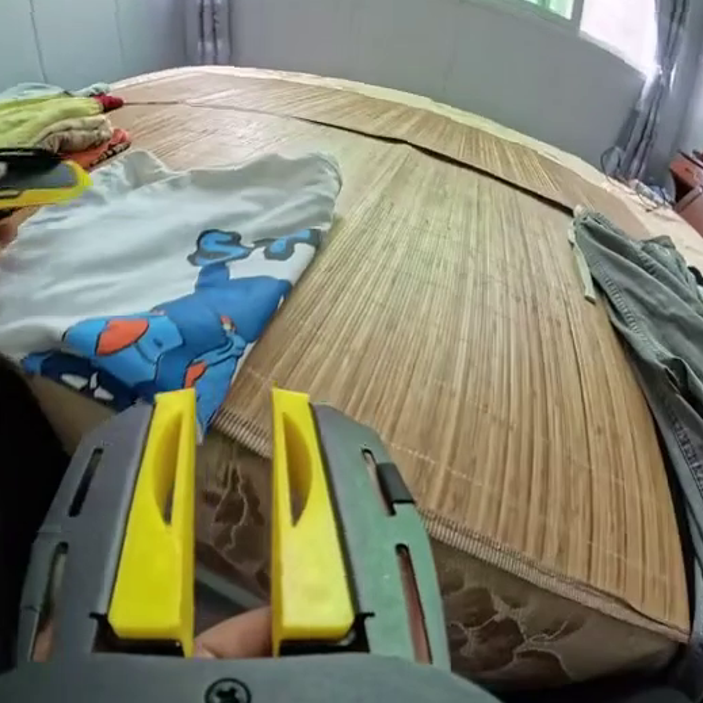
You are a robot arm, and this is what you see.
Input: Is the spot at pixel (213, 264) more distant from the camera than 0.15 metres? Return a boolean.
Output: true
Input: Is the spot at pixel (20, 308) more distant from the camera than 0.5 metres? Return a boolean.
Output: false
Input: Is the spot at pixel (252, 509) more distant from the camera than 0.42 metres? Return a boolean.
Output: false
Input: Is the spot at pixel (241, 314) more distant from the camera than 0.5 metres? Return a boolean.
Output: false
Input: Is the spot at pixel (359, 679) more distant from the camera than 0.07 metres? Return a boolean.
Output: false
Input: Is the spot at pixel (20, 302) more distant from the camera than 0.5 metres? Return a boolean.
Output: false
